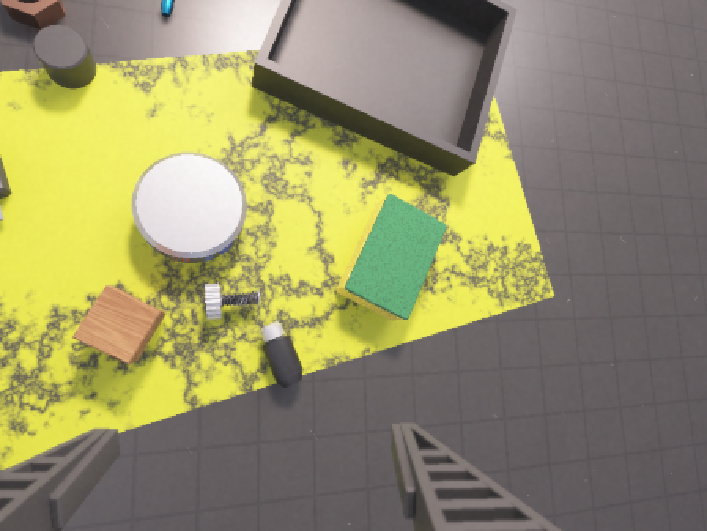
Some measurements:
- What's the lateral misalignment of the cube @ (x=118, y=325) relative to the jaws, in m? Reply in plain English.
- To be in line with the cube @ (x=118, y=325), the fingertips should slide 0.134 m left.
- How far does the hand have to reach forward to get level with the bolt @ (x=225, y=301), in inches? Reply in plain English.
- In the gripper's forward direction, the gap from the tips to the bolt @ (x=225, y=301) measures 10.4 in.
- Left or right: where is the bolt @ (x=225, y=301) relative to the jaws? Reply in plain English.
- The lateral correction needed for the bolt @ (x=225, y=301) is to the left.
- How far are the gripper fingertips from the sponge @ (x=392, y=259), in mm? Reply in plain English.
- From the end effector fingertips to the sponge @ (x=392, y=259) it is 298 mm.
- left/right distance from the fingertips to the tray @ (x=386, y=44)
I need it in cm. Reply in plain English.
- The off-center distance of the tray @ (x=386, y=44) from the gripper centerline is 7.0 cm right.
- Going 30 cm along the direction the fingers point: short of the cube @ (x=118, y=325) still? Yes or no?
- No.
